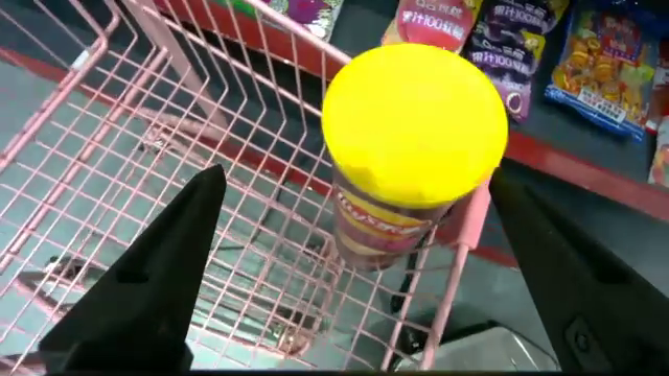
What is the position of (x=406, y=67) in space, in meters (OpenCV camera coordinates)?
(0.028, -0.050, 0.135)

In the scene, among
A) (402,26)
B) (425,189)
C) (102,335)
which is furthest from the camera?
(402,26)

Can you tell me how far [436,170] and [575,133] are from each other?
1.624 feet

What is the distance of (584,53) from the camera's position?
0.50 metres

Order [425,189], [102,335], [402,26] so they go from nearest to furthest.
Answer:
[102,335] → [425,189] → [402,26]

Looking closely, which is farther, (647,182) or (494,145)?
(647,182)

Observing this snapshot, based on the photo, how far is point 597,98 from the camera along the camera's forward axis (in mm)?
487

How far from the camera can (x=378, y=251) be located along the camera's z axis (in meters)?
0.21

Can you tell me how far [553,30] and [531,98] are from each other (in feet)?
0.44

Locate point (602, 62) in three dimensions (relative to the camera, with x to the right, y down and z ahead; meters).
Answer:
(0.398, -0.196, 0.506)

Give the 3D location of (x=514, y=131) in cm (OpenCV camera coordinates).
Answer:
(25.5, -8.9, 48.4)

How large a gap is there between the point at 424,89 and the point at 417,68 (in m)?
0.01

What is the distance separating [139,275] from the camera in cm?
8.2

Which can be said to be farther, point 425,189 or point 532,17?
point 532,17

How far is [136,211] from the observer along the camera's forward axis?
2.875ft

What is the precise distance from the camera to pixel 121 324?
0.07 metres

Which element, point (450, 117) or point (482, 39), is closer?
point (450, 117)

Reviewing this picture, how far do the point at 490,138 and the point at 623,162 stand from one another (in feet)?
1.71

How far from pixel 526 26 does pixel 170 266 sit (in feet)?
2.02

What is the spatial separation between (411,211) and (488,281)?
982 mm

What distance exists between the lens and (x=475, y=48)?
50.8 cm

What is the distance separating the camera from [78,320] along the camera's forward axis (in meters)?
0.07

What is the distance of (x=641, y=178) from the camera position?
1.630 feet
